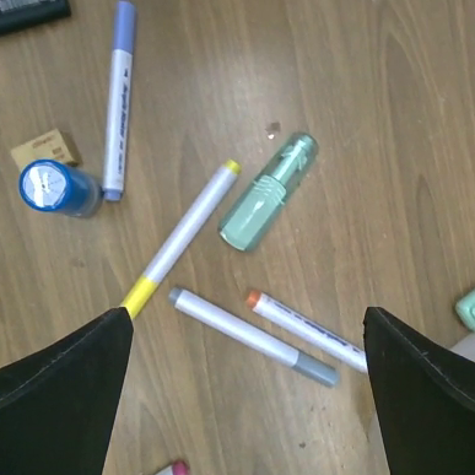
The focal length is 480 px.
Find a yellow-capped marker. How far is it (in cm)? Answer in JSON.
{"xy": [225, 178], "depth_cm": 30.7}
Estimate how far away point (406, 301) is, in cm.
32.7
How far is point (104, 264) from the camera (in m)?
0.312
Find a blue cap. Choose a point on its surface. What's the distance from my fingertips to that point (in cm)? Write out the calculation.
Where the fingertips would meet: pixel (245, 319), depth ≈ 14.9 cm
Blue cap: pixel (127, 10), depth ≈ 29.7 cm
Ahead = object depth - fingertip depth = 29.7 - 14.9 = 14.8 cm
Right of the fingertips ≈ -8.0 cm
Down from the fingertips ≈ -17.2 cm
Total distance = √(ahead² + right² + down²) = √(14.8² + (-8.0)² + (-17.2)²) = 24.1 cm
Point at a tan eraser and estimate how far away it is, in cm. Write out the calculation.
Location: (49, 145)
Opposite edges: (11, 150), (67, 147)
Size in pixels = √((67 - 11)² + (150 - 147)²) = 56 px
Physical size ≈ 3.5 cm
Depth = focal length × physical size / size in pixels = 480 × 3.5 / 56 = 30.0 cm
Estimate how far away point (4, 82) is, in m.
0.303
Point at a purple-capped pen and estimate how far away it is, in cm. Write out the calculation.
Location: (118, 117)
Opposite edges: (113, 200), (125, 1)
Size in pixels = √((125 - 113)² + (200 - 1)²) = 199 px
Physical size ≈ 12.4 cm
Depth = focal length × physical size / size in pixels = 480 × 12.4 / 199 = 29.9 cm
